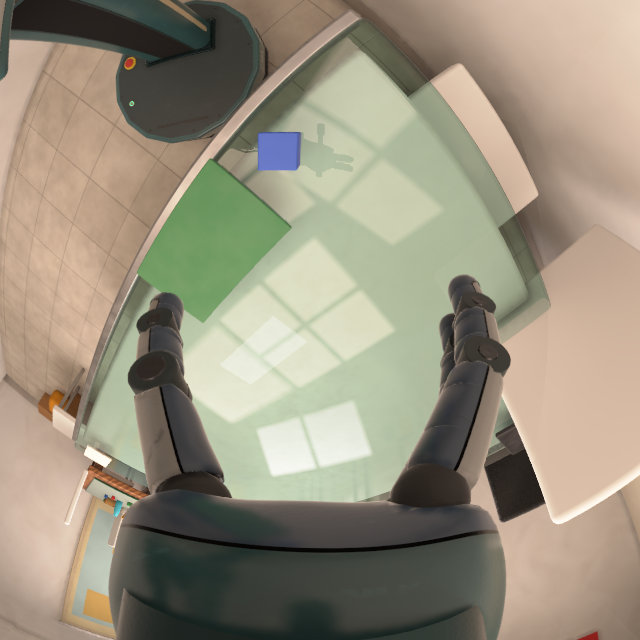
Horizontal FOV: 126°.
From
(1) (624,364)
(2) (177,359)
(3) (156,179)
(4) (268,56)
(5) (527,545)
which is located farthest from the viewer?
(5) (527,545)

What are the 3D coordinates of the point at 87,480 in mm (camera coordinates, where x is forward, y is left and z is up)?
(1608, 1944, -1342)

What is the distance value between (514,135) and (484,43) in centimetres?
33.5

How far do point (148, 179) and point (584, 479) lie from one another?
5.258 ft

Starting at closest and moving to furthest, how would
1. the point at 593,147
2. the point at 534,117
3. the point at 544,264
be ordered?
the point at 593,147, the point at 534,117, the point at 544,264

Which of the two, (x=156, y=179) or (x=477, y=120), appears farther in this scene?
(x=156, y=179)

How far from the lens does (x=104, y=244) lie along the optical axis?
46.86 inches

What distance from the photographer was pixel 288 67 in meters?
0.258

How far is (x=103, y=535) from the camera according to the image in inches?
76.02

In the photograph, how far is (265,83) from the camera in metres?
0.270

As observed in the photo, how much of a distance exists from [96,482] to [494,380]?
258.0cm

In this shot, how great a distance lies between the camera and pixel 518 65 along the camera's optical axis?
0.354 m

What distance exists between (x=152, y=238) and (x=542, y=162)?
100.2 cm

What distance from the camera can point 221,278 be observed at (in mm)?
400

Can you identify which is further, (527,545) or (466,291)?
(527,545)

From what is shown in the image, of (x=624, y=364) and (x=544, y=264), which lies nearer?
(x=624, y=364)

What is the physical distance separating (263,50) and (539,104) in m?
0.811

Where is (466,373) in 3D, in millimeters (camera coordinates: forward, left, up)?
(65, -36, -13)

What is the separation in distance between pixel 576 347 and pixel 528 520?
2.512 m

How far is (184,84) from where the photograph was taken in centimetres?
62.7

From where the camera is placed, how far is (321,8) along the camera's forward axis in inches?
24.51

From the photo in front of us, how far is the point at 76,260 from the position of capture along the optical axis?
1231 mm

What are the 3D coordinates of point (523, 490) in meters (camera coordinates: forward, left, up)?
(1.106, -1.101, -0.922)
